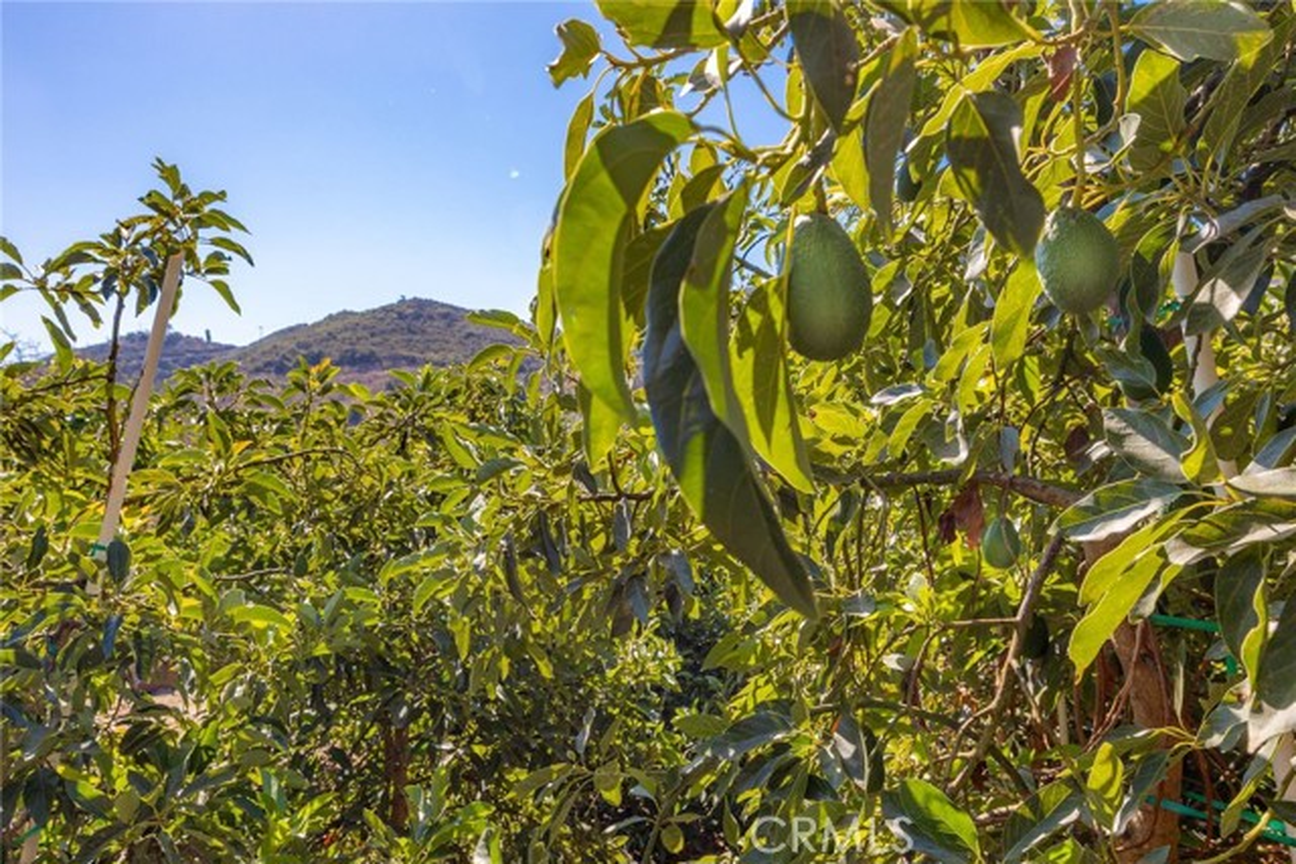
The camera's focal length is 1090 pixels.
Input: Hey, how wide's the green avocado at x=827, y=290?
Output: ~2.1 inches
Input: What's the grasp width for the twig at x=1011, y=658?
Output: ~0.5 inches
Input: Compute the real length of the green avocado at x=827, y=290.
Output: ~3.7 inches
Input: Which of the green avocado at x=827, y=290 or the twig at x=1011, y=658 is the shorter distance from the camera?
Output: The green avocado
